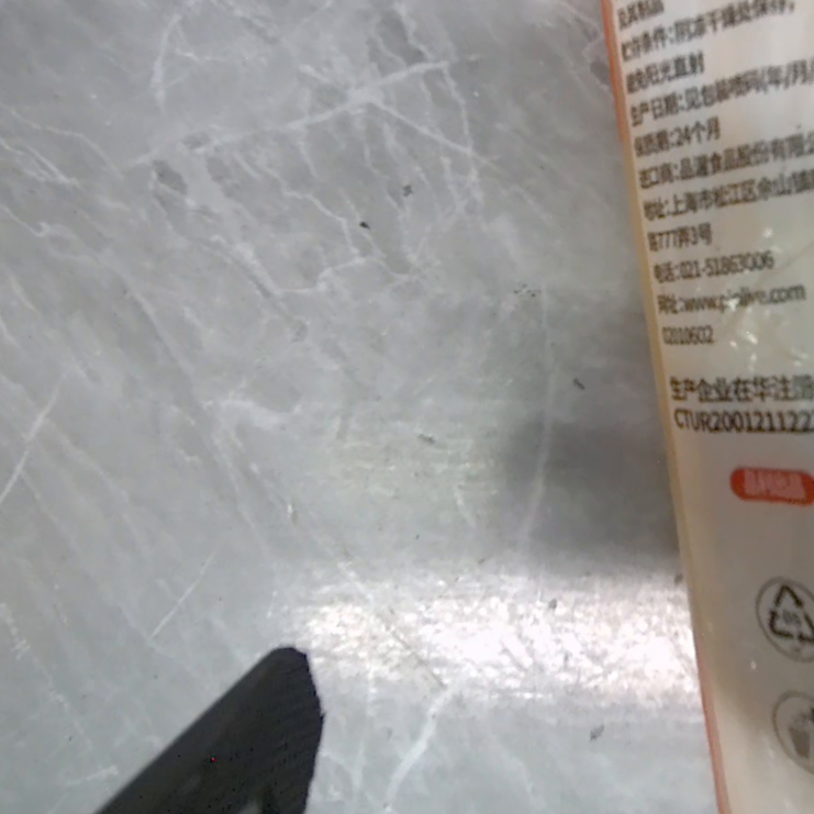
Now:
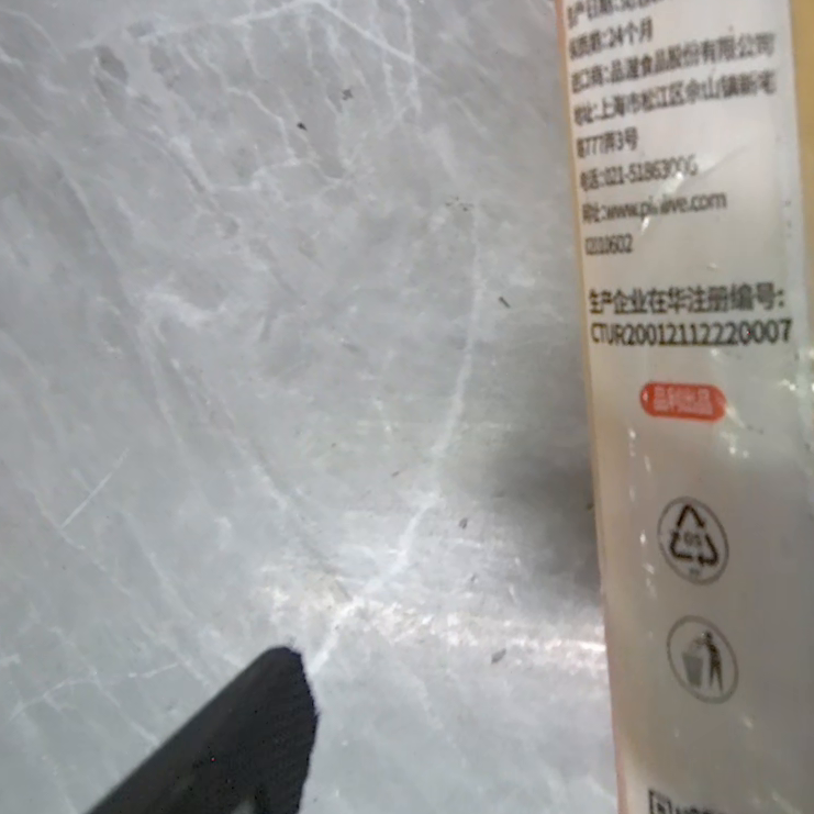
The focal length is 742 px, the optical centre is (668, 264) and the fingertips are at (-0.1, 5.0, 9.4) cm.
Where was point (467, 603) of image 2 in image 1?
[562, 683]
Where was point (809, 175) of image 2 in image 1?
out of view
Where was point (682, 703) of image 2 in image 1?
[791, 775]
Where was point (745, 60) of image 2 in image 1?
out of view
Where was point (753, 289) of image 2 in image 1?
out of view
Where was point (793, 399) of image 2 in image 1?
out of view
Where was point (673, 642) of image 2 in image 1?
[778, 716]
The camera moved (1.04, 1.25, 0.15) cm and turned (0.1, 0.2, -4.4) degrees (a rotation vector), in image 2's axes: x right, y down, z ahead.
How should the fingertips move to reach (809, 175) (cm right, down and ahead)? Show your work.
In image 1: out of view, so can't triangulate
Depth ≈ 9.3 cm
Right of the camera = (x - centre x) × depth / focal length = (809 - 668) × 9.3 / 742 = 1.8 cm
Down from the camera = (y - centre y) × depth / focal length = (175 - 264) × 9.3 / 742 = -1.1 cm
Offset = (right, down, depth) - fingertips = (1.8, -1.1, 9.3) - (-0.1, 5.0, 9.4) = (1.9, -6.1, -0.1) cm
Would closing now pinch that exact spot? no
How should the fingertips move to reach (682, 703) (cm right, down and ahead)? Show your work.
In image 1: (791, 775)
Lens distortion: small
Without the rotation = (791, 775) rotated by (-0.1, -0.2, 4.4) degrees = (749, 785)
Parallax in y = 785 - 703 = 82 px
Pixels from centre = 785 - 264 = 521 px
Depth = (focal length × move down - pixels from centre × move ahead) / parallax = (742 × 1.25 - 521 × 0.15) / 82 = (927.5 - 78.15) / 82 = 849.35 / 82 = 10.4 cm
Right of the camera ≈ 0.2 cm
Down from the camera ≈ 5.8 cm
Offset = (right, down, depth) - fingertips = (0.2, 5.8, 10.4) - (-0.1, 5.0, 9.4) = (0.3, 0.8, 1.0) cm
Would closing now pinch that exact spot? maybe
